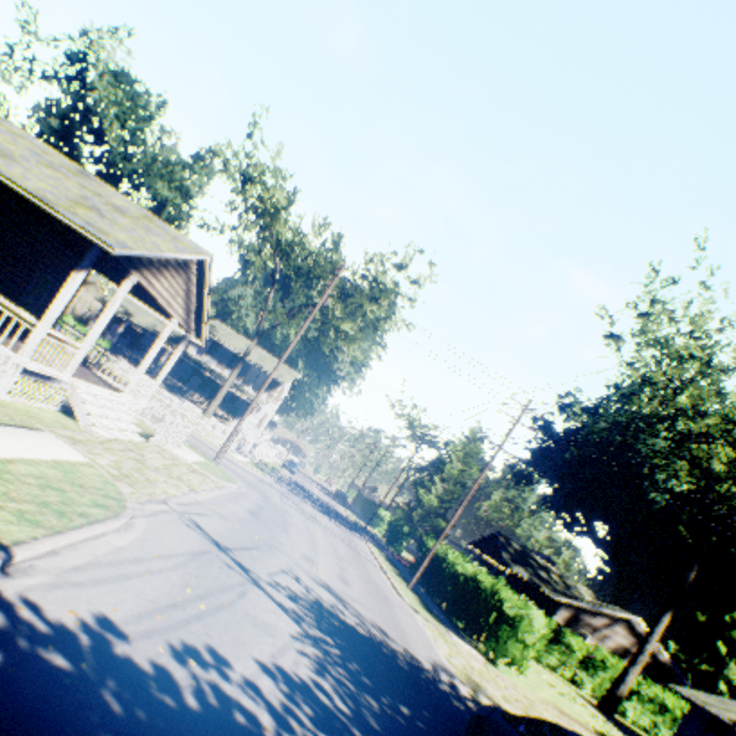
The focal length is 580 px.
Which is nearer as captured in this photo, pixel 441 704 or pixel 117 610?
pixel 117 610

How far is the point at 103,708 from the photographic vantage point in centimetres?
464

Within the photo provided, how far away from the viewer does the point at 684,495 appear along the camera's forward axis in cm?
6522

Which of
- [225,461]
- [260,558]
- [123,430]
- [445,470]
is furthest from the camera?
[445,470]

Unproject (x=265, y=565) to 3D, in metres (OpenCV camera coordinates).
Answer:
(-2.63, 5.03, 13.94)

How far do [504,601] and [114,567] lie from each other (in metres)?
19.4

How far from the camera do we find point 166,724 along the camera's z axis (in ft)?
16.4

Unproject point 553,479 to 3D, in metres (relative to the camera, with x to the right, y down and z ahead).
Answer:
(24.10, 14.98, 77.74)

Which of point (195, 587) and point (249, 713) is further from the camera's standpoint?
point (195, 587)

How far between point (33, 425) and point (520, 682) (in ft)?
70.1

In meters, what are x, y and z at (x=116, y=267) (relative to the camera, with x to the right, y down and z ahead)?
(-7.55, -2.98, 16.98)

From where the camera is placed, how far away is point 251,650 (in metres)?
8.11

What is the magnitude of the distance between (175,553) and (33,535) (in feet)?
12.4

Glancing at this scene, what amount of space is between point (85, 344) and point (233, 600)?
9.45 m

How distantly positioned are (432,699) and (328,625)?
275 centimetres

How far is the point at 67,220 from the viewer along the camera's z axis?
520 inches

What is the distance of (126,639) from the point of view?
606cm

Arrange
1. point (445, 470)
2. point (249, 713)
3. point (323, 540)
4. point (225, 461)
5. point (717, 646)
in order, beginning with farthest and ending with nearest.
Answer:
point (445, 470) > point (717, 646) > point (225, 461) > point (323, 540) > point (249, 713)

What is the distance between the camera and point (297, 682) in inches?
317

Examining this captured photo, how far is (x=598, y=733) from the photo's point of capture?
930 inches

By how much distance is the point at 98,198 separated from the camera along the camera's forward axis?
1665 cm

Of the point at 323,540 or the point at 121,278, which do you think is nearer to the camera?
the point at 121,278

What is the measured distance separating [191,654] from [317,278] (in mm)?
44737
